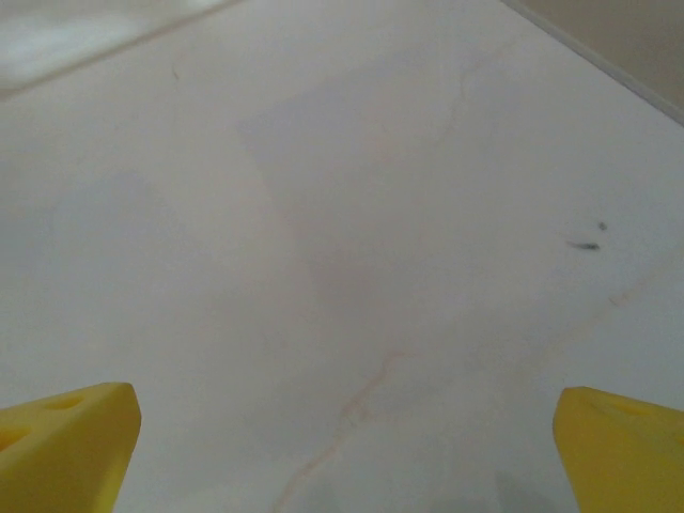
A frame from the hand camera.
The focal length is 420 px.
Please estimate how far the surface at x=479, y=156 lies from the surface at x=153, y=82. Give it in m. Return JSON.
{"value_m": 0.267}
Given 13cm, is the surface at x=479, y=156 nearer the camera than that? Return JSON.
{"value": false}
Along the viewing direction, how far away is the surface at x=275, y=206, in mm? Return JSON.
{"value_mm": 236}
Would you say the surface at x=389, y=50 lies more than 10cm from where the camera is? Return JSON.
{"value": true}
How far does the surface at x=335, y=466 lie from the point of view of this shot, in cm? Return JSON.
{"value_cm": 15.7}
